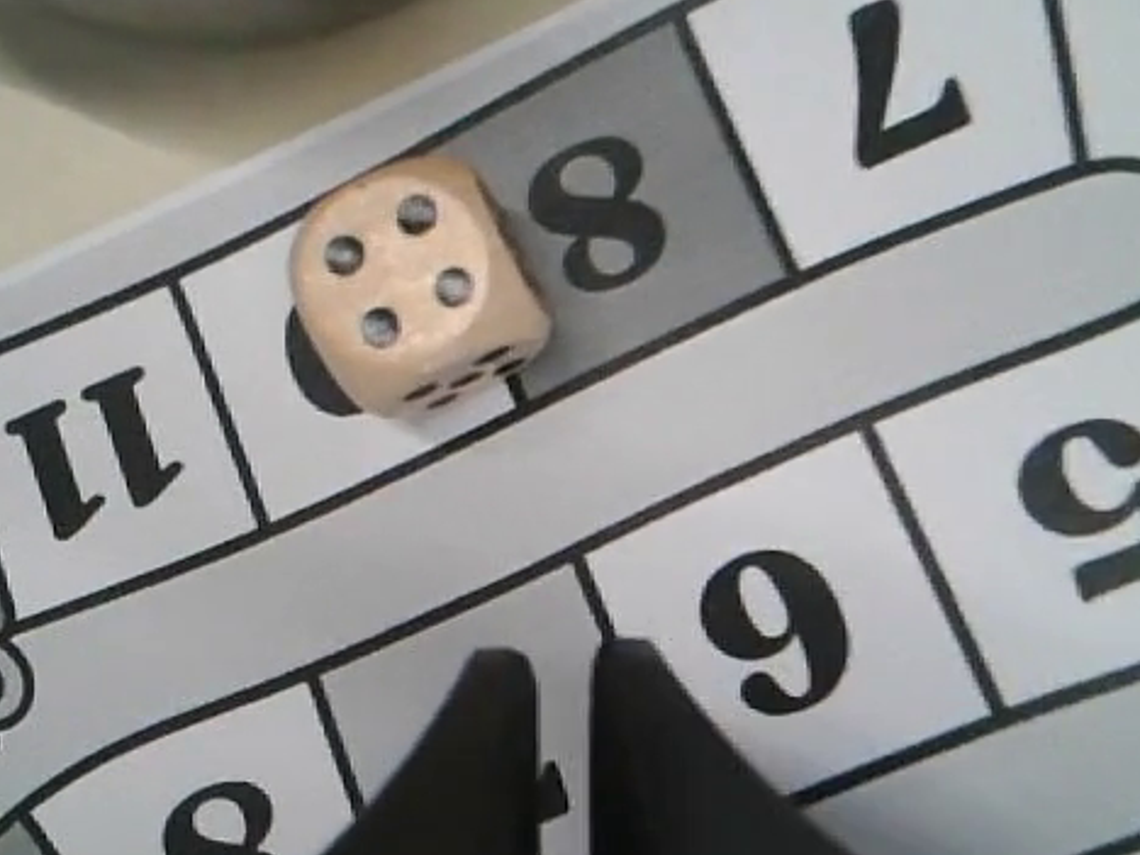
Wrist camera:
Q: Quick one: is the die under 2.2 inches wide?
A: Yes.
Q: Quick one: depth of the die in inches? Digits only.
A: 6.4
